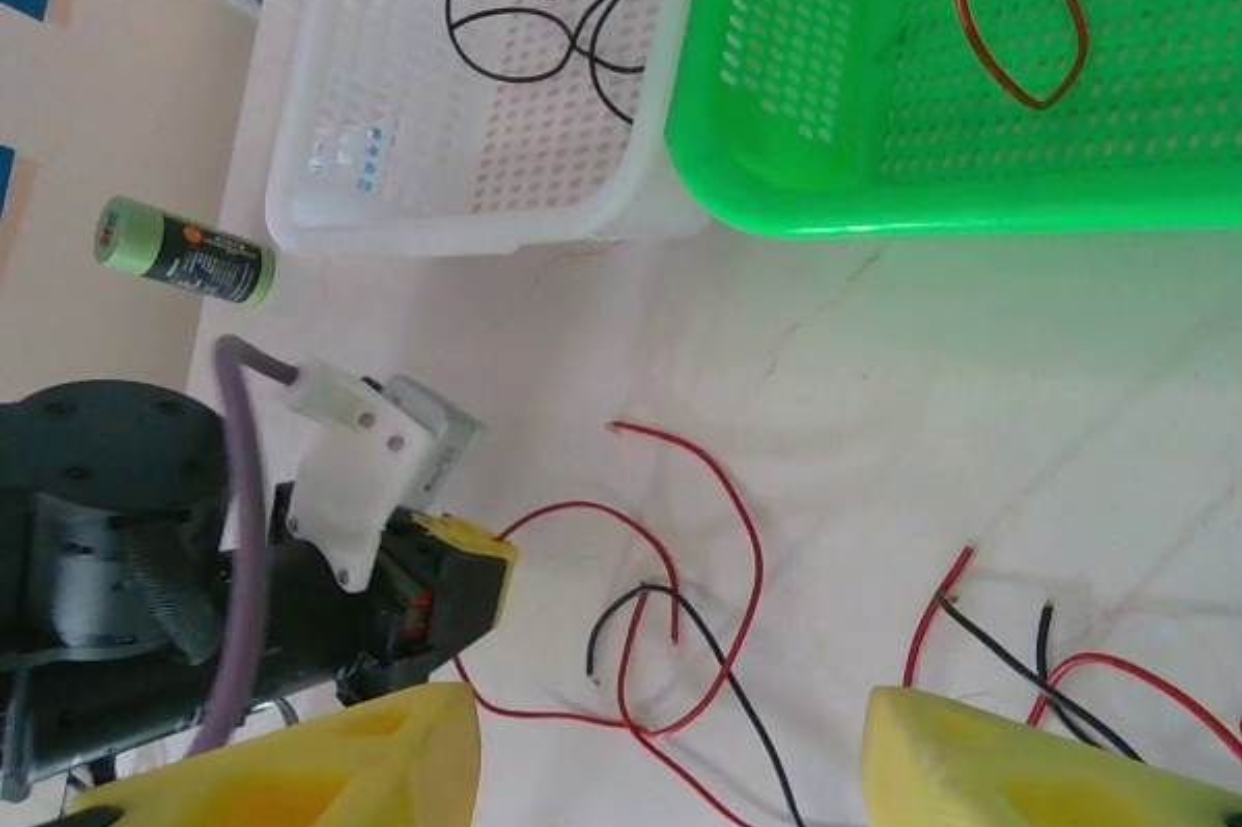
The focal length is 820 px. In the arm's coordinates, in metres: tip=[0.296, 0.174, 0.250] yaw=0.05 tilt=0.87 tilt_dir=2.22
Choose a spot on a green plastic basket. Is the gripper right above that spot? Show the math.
Green plastic basket: at (840, 110)
Where the gripper would land: (1041, 651)
Gap right in the image ≈ -0.056 m
Gap up in the image ≈ 0.222 m
Image right, in the arm's axes = (cos(yaw), sin(yaw)) = (cos(0.05), sin(0.05)) = (0.999, 0.050)
Image up, in the arm's axes = (-sin(yaw), cos(yaw)) = (-0.050, 0.999)
Move = gap right · image right + gap up · image up = -0.056 · (0.999, 0.050) + 0.222 · (-0.050, 0.999) = (-0.067, 0.219) m
New position = tip + move = (0.296, 0.174) + (-0.067, 0.219) = (0.229, 0.393) m
Distance to move = √((-0.067)² + 0.219²) = 0.229 m
Lined up (within 0.02 m)? 0.229 ≥ 0.02, so no
